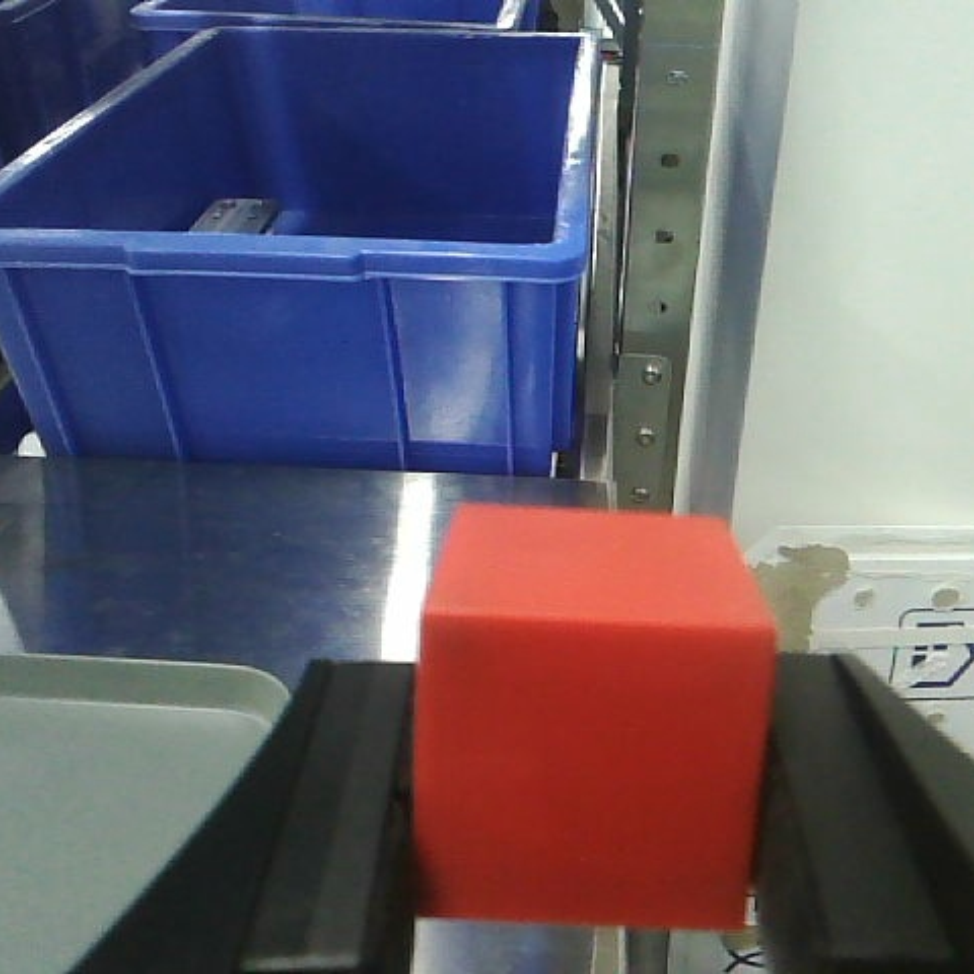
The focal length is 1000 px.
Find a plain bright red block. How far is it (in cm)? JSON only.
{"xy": [595, 664], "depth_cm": 9.2}
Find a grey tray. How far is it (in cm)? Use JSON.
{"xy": [78, 770], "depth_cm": 37.6}
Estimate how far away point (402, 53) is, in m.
0.882
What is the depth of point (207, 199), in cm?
85.4
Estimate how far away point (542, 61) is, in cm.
88.5
